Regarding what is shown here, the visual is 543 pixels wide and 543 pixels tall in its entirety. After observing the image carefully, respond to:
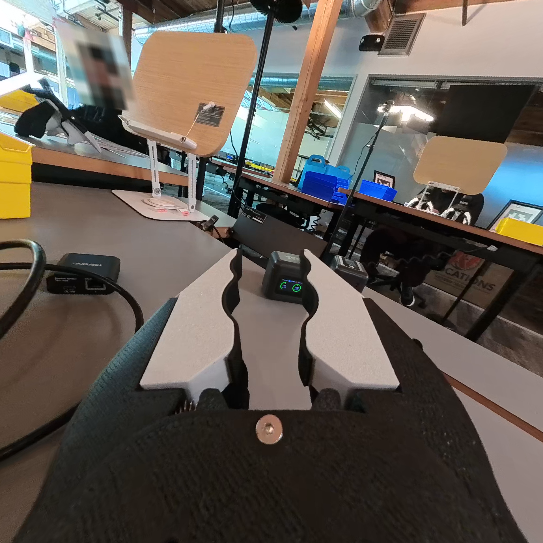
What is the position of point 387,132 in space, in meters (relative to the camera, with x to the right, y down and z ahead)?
(1.670, -2.004, 3.277)

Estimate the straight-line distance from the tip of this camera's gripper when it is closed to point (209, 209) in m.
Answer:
0.60

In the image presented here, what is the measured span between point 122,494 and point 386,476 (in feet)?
0.16

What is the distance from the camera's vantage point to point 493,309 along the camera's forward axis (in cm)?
142.0

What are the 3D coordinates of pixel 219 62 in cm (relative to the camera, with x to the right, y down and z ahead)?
(-10.4, -41.8, 45.6)

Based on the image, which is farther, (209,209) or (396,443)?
(209,209)

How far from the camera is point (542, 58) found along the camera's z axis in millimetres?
2293

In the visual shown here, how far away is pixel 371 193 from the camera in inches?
69.52

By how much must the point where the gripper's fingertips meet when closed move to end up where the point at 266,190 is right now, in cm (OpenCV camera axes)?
(-4.2, -71.9, 189.8)

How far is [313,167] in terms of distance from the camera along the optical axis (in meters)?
2.05

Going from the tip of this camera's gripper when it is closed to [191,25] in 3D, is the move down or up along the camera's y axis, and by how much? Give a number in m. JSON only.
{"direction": "up", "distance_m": 4.343}

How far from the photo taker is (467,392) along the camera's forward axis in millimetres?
260

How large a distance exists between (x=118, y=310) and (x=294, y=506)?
0.783 ft

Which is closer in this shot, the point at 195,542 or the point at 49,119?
the point at 195,542

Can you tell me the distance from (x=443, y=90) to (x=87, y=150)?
402.0 centimetres

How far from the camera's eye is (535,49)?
230.8 centimetres

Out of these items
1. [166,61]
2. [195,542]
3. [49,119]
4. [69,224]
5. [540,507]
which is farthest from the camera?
[49,119]

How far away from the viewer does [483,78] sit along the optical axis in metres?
2.57

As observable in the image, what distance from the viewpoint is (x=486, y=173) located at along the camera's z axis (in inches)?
43.65

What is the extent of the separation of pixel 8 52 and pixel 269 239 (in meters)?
7.34

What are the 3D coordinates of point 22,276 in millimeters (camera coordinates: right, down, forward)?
(-250, 5, 229)

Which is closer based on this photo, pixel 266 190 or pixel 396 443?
pixel 396 443

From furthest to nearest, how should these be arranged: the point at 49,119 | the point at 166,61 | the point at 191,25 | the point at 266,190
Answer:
the point at 191,25
the point at 266,190
the point at 49,119
the point at 166,61

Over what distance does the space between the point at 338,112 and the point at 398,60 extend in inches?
40.20

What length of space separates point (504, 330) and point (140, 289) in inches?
138.24

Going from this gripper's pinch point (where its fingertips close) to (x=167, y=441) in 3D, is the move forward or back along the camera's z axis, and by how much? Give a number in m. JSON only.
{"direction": "back", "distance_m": 0.105}

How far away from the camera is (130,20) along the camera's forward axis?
4588 millimetres
